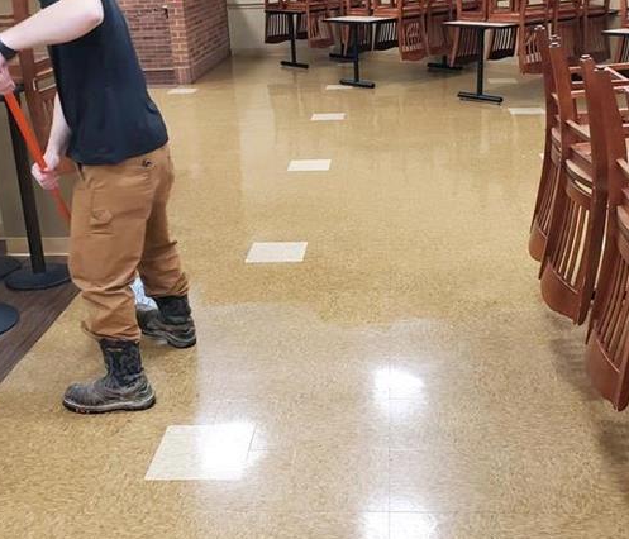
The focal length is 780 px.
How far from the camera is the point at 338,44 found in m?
9.25

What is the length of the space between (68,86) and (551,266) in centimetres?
161

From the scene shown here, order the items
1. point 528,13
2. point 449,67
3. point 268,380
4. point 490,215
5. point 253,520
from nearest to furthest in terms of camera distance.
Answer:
point 253,520 → point 268,380 → point 490,215 → point 528,13 → point 449,67

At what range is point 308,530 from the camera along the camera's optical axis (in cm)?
180

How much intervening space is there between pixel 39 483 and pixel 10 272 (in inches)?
60.9

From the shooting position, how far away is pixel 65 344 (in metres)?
2.71

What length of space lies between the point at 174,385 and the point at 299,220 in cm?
155

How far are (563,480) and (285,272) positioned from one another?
1542 mm

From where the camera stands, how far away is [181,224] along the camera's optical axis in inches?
151

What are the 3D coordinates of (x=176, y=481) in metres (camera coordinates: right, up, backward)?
(-0.35, -0.53, -1.98)

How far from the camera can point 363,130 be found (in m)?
5.63

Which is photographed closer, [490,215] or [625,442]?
[625,442]

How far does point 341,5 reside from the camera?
8456 millimetres

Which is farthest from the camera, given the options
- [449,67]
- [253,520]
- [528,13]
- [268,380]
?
[449,67]

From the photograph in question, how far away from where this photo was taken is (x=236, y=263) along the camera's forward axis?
3321 millimetres

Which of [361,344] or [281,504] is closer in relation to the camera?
[281,504]

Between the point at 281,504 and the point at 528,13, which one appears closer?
the point at 281,504

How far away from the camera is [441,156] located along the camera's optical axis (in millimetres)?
4830

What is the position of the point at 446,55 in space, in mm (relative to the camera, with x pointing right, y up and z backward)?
(1325, 2164, -7896)

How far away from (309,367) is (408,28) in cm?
566

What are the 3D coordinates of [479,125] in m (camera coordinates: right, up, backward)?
(1.17, 1.03, -5.62)

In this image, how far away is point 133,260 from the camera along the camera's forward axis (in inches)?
86.0

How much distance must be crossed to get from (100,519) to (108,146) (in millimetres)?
928
